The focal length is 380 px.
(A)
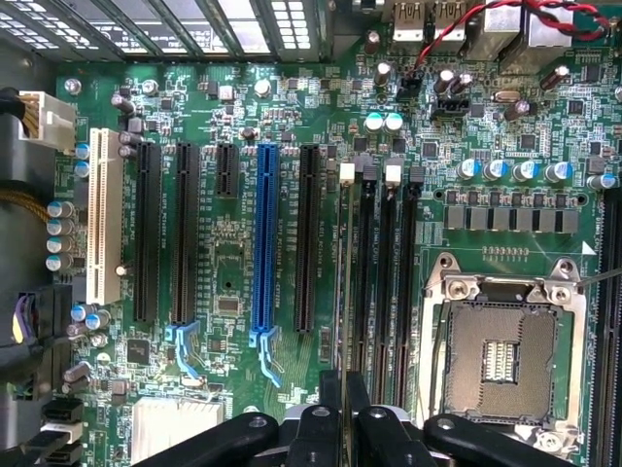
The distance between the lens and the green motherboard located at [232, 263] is 19.5 centimetres.
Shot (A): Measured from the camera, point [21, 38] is 17.5 centimetres away.
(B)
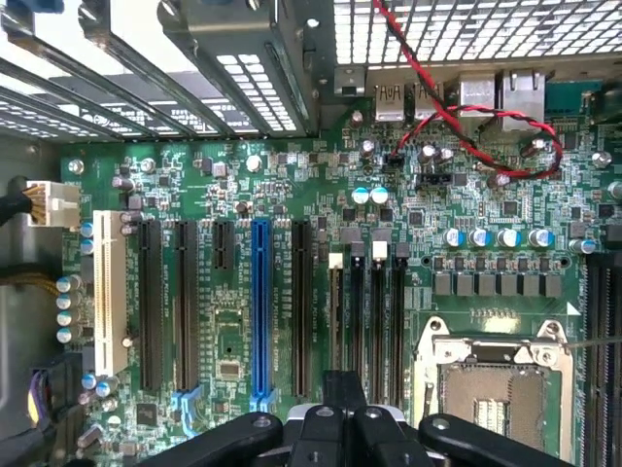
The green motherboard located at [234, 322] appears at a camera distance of 20.5 centimetres.
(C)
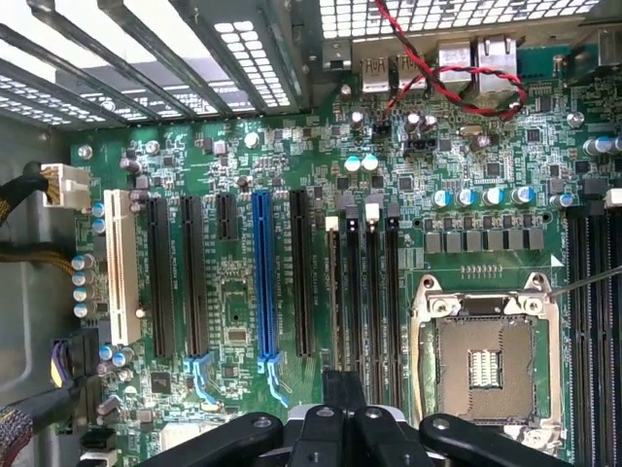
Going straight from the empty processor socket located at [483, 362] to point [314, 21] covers 18.7 centimetres.
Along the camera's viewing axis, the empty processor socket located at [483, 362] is 20.4 centimetres out.
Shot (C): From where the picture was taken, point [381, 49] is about 18.2 centimetres away.
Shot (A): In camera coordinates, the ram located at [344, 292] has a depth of 18.8 centimetres.
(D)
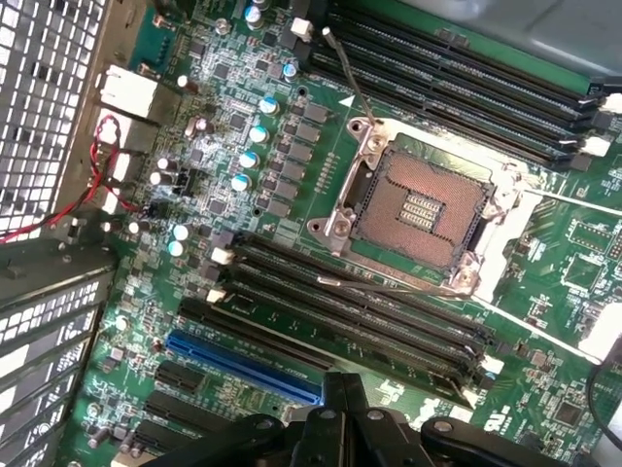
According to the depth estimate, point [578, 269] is 20.0 centimetres from the camera.
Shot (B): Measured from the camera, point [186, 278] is 19.8 centimetres away.
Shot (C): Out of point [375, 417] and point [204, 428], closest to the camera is point [375, 417].
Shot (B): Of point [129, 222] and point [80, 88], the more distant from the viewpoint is point [129, 222].
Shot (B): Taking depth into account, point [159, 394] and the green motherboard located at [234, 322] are 6.0 centimetres apart.
